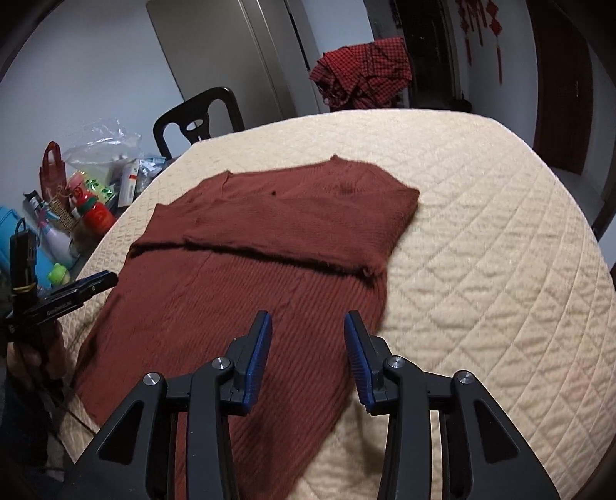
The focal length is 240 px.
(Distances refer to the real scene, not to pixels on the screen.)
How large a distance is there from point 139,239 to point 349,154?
32.8 cm

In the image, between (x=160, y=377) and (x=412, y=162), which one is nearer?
(x=160, y=377)

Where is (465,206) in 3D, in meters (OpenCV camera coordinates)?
(0.160, -0.051, 0.193)

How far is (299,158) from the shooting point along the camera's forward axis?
349 mm

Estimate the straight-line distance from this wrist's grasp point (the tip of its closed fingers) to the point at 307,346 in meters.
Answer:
0.02

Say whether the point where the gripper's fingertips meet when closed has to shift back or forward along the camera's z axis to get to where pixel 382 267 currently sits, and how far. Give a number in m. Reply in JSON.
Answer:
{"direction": "forward", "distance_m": 0.032}

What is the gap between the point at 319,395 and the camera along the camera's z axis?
11.9cm

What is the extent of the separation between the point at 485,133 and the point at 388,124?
0.20 m

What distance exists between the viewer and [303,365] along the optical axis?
132 millimetres

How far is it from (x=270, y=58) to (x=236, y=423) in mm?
1253

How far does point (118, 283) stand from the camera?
232 millimetres

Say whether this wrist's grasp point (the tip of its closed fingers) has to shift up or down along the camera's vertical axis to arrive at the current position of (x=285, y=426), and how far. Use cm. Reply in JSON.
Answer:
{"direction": "down", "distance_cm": 5.9}

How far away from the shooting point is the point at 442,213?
0.20m

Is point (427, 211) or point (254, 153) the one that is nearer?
point (427, 211)

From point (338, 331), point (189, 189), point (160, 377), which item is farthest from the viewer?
point (189, 189)

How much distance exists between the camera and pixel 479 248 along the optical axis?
15.8 centimetres

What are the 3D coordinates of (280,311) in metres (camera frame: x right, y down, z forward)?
(-0.017, 0.038, 0.161)

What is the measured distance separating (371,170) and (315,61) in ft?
4.46

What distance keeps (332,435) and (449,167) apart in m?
0.30

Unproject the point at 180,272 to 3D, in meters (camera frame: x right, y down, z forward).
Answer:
(-0.127, 0.015, 0.218)

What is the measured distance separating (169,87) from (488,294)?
1.52m

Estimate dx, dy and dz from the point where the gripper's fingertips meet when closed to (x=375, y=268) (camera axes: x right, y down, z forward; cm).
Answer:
(4.8, -2.8, 3.1)

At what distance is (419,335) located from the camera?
132 mm

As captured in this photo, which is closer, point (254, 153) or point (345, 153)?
point (345, 153)

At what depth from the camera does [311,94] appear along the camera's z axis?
3.571 ft

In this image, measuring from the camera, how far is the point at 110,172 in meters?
0.51

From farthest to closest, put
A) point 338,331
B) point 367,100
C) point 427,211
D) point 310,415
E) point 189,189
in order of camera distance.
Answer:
point 367,100 > point 189,189 > point 427,211 > point 338,331 > point 310,415
